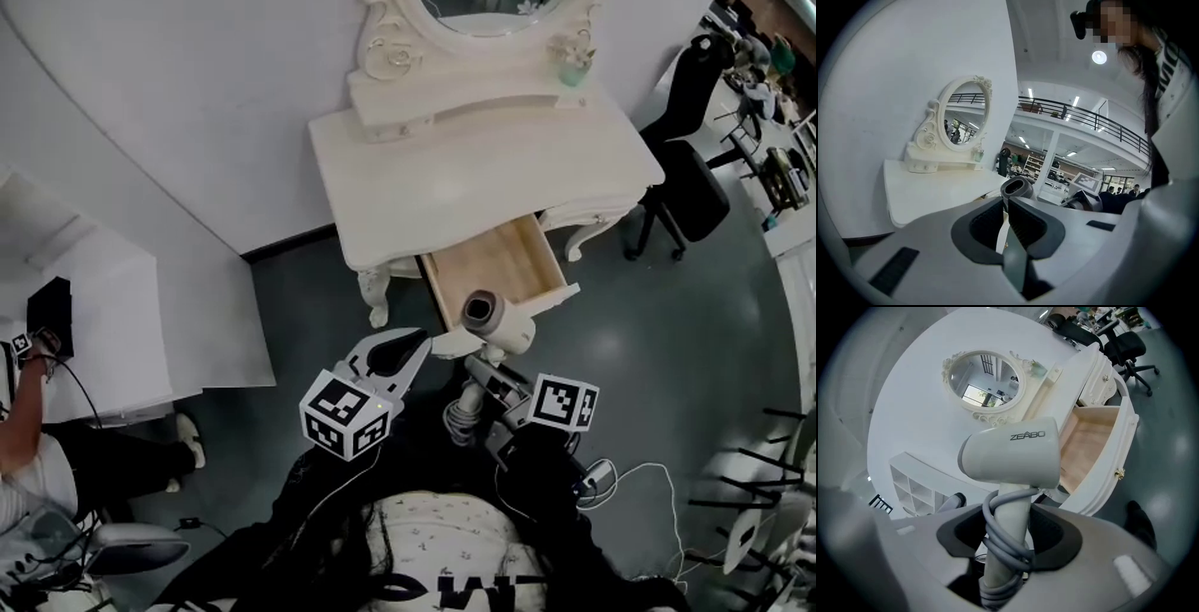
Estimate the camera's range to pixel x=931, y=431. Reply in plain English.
Approximately 672 mm.
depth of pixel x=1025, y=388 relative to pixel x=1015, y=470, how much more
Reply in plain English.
By about 478 mm.
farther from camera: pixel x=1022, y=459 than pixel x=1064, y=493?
No.
